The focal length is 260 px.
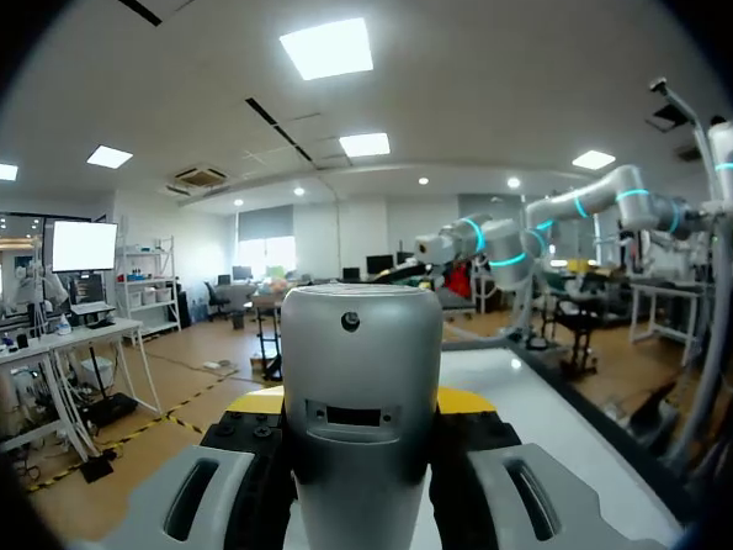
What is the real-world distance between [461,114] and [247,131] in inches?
95.38

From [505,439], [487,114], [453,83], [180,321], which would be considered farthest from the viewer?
[180,321]

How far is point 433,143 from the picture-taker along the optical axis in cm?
317.3

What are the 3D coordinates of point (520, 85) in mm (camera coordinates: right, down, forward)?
(1446, -1780, 1642)

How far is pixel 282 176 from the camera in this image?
400.5 cm

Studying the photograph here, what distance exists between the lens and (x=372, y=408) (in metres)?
0.07

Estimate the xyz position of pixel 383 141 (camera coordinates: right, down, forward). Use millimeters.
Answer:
(225, -1741, 3083)

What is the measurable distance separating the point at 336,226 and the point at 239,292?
8.342 feet

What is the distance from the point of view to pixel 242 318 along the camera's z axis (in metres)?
4.42

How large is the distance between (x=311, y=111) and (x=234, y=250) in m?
4.07

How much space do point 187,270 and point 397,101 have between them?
4841mm

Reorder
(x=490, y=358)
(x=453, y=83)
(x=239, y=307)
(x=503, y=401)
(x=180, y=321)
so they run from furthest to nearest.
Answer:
(x=239, y=307), (x=180, y=321), (x=453, y=83), (x=490, y=358), (x=503, y=401)

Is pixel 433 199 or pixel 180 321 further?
pixel 433 199

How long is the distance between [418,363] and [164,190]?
5.27 meters

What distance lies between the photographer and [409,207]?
520.3cm

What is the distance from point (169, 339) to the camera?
3.24 meters

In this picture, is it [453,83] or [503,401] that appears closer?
[503,401]

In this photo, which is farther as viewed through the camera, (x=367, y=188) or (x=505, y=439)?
(x=367, y=188)

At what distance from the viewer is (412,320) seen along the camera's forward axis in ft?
0.23

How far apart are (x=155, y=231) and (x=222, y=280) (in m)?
1.93

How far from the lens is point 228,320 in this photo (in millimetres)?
5014

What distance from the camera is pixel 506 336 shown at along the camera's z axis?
2.26 m

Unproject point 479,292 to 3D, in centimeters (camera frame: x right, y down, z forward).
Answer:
(223.0, 35.0, 480.1)
